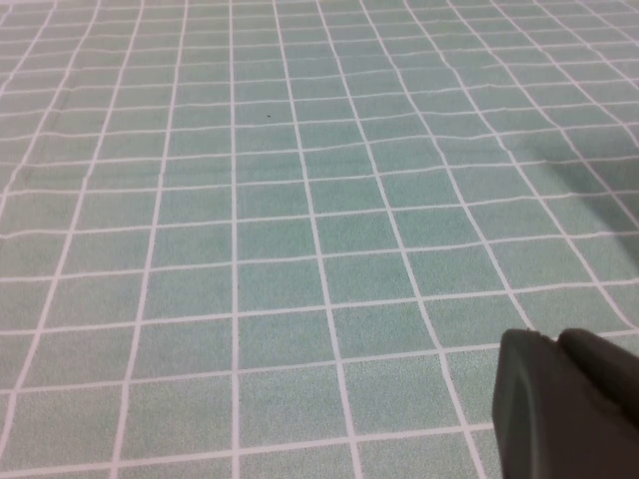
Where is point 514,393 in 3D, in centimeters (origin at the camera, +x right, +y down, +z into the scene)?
(2.9, 2.2, 8.9)

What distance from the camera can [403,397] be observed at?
0.285 metres

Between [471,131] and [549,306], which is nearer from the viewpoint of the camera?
[549,306]

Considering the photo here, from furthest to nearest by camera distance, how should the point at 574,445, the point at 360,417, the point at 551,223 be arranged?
the point at 551,223
the point at 360,417
the point at 574,445

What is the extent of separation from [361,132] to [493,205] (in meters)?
0.126

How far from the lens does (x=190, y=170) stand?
0.435 metres

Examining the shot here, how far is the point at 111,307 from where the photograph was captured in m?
0.336

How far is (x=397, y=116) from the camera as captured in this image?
0.483m

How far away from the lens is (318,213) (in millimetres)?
392

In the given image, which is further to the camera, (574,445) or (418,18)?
(418,18)

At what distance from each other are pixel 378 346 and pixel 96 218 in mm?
209

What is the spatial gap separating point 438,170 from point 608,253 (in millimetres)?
124

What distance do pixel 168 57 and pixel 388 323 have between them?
15.31 inches

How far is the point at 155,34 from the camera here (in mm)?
626

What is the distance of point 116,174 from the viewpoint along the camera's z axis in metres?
0.435

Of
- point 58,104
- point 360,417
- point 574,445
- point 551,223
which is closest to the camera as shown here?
point 574,445

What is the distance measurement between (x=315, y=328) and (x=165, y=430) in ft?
0.294

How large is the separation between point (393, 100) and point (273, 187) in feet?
0.495

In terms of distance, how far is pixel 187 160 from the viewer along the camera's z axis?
1.461 ft

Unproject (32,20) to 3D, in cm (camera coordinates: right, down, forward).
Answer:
(-31.2, -25.0, 66.8)

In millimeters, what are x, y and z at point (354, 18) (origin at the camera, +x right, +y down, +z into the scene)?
(41, -242, 639)

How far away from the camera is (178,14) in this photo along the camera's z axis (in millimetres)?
665

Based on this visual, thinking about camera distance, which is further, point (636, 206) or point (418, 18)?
point (418, 18)
